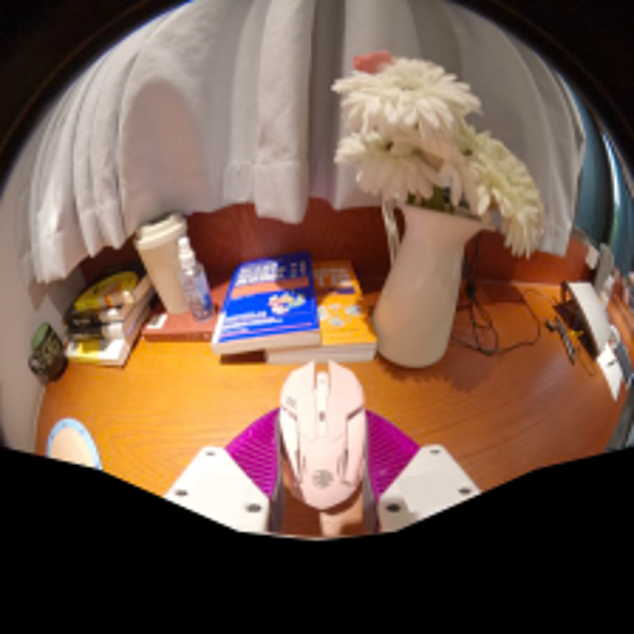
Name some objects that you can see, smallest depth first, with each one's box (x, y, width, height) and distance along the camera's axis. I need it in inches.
white flower: [391, 130, 85, 77]; 5.5 in
white flower: [334, 133, 108, 71]; 7.0 in
white pitcher vase: [374, 207, 113, 161]; 11.0 in
white paper cup: [136, 212, 54, 102]; 11.1 in
clear spray bottle: [178, 238, 34, 85]; 12.4 in
yellow book: [266, 260, 110, 105]; 12.8 in
blue book: [212, 252, 108, 102]; 14.0 in
red book: [142, 306, 76, 36]; 14.1 in
black cable: [450, 235, 91, 122]; 16.1 in

